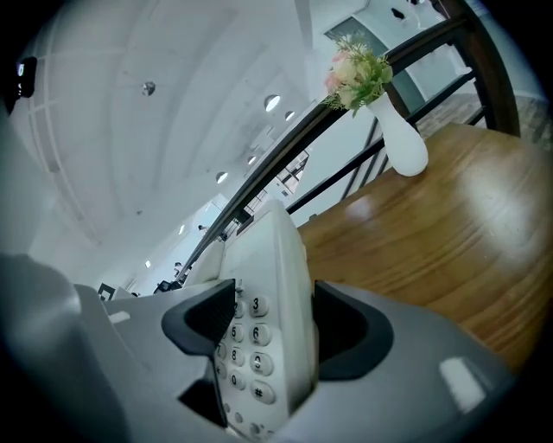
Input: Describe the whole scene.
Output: A gripper with dark finger pads is around a pale device with a number keypad, beside a brown wooden surface. A vase of flowers stands near a dark railing, and beyond it is a bright indoor space with a white ceiling and round lights. The view is tilted and has the curved look of a wide-angle lens.
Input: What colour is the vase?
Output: White
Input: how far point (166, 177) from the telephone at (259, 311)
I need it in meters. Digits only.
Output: 4.95
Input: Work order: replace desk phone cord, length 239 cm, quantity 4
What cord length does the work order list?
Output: 239 cm
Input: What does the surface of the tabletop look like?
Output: It has a wood grain with a glossy finish that reflects the light.
